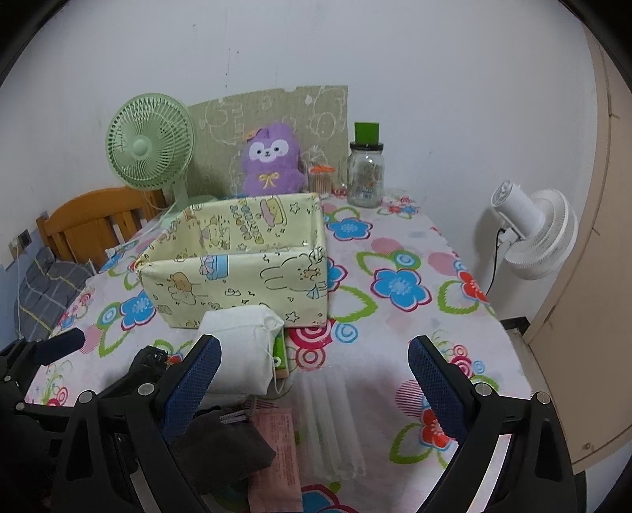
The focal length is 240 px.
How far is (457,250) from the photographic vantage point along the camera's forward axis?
0.722m

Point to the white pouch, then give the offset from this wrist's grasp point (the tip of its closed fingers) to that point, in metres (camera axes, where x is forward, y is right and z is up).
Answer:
[241, 347], offset (0.047, -0.058, -0.024)

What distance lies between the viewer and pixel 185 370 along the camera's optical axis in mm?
78

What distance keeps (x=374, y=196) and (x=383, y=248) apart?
0.551 ft

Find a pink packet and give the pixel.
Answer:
[278,450]

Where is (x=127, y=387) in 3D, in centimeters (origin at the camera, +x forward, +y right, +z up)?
(9.5, -10.6, -6.7)

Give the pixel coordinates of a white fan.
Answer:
(537, 233)

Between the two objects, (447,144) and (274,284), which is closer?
(274,284)

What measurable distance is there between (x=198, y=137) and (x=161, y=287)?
0.526 metres

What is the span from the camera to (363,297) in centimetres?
29.2

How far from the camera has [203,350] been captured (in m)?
0.094

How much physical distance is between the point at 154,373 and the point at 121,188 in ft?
2.492

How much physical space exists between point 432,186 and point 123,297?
76.6 centimetres

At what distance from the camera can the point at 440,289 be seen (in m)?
0.293

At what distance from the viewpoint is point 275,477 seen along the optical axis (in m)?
0.129

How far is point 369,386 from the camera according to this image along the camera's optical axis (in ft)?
0.648

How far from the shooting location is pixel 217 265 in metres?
0.197

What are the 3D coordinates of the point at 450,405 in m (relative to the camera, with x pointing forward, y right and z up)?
(0.066, 0.048, -0.047)

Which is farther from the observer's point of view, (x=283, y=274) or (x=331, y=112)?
(x=331, y=112)

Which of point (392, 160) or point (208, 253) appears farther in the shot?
point (392, 160)
